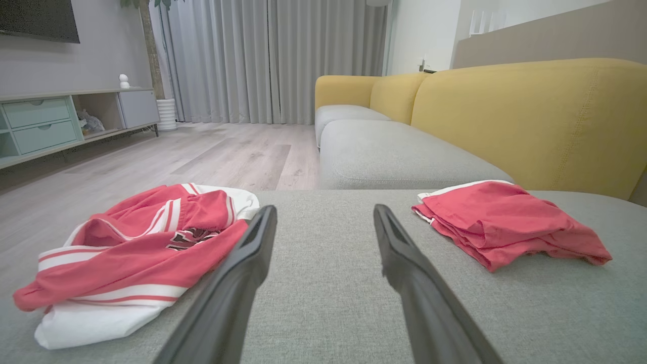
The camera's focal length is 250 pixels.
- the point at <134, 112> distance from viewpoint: 7 feet
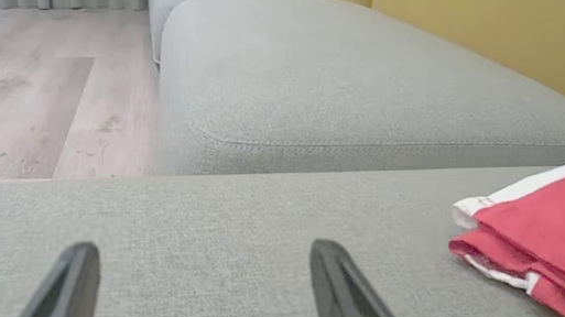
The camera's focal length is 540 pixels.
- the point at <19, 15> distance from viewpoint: 10 feet
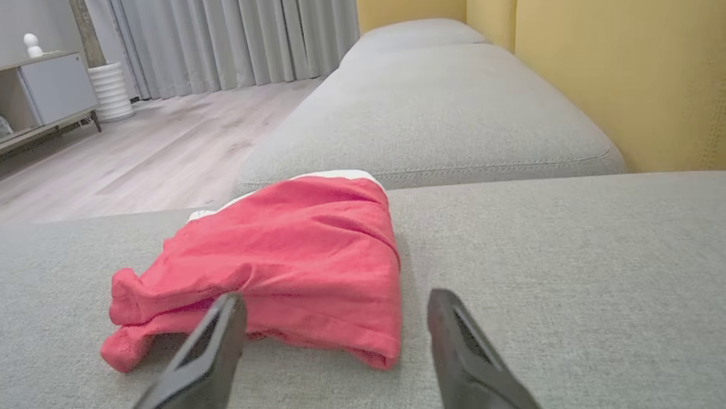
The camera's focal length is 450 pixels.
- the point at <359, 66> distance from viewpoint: 4 feet
